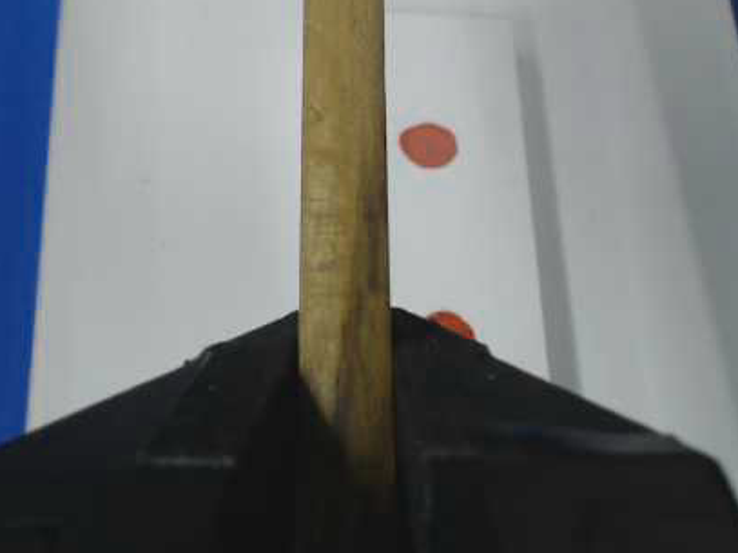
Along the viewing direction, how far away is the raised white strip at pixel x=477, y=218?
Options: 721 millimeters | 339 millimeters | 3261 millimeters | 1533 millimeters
339 millimeters
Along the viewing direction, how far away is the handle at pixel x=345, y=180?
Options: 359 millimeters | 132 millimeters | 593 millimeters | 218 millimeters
132 millimeters
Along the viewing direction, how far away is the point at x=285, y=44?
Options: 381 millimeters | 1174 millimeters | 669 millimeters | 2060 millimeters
381 millimeters
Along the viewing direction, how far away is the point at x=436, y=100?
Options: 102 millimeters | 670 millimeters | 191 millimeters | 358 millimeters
358 millimeters
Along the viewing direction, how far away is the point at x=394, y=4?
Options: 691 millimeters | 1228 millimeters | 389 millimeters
389 millimeters
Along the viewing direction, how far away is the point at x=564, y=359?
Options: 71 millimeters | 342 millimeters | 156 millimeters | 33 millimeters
342 millimeters
